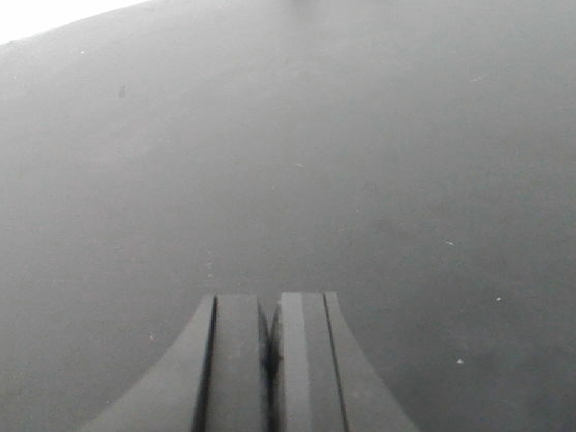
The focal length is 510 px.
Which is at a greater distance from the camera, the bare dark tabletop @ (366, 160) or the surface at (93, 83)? The surface at (93, 83)
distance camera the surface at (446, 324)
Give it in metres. 0.237 metres
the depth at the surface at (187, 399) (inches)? 3.1 inches
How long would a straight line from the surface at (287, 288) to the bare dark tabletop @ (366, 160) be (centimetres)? 11.5 centimetres
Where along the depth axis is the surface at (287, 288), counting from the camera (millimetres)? 277 millimetres
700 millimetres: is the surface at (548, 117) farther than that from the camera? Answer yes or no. No
